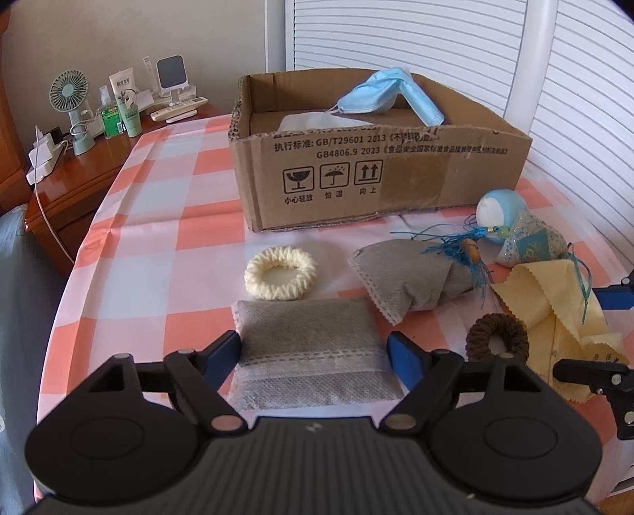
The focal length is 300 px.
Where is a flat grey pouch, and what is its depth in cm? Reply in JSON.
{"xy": [308, 345], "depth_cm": 13.9}
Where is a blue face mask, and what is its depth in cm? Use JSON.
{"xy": [390, 97], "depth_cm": 31.0}
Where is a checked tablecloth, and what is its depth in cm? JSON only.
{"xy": [166, 246], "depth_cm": 21.0}
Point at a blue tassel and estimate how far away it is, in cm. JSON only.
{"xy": [459, 248], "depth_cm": 17.1}
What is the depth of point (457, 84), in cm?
44.9
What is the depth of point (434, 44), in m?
0.433
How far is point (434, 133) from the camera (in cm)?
18.0
